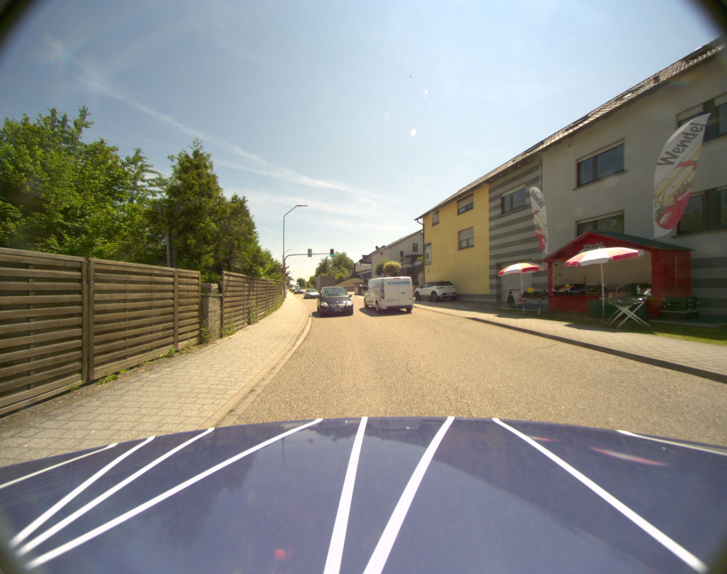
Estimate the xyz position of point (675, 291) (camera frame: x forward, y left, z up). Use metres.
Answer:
(7.66, -9.32, -0.07)

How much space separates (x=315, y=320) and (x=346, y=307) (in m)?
1.76

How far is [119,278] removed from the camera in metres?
4.23

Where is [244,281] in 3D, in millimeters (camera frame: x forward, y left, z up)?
(8955, 4234, 290)

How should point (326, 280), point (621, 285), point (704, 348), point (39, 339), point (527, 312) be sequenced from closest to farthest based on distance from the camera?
1. point (39, 339)
2. point (704, 348)
3. point (621, 285)
4. point (527, 312)
5. point (326, 280)

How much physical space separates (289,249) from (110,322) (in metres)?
51.6

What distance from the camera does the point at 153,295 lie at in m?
4.98

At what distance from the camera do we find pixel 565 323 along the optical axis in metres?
8.74

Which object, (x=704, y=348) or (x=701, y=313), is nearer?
(x=704, y=348)

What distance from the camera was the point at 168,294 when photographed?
5358 mm

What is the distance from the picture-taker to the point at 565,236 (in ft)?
38.9

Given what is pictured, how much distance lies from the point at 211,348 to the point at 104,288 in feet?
9.40

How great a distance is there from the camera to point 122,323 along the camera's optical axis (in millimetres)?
4325

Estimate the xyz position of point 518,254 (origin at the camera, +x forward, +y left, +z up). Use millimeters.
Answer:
(14233, -8542, 1955)

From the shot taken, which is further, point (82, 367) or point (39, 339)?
point (82, 367)

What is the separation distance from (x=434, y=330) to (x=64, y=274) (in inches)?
349

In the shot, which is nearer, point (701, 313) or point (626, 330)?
point (626, 330)

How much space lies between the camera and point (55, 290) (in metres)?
3.30

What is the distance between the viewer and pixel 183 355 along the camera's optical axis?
5.80 metres

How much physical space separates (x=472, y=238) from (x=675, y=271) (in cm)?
1096

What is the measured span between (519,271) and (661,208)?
401cm

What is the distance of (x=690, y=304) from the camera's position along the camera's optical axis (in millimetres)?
7836

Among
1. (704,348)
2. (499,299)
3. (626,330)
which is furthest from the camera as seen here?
(499,299)
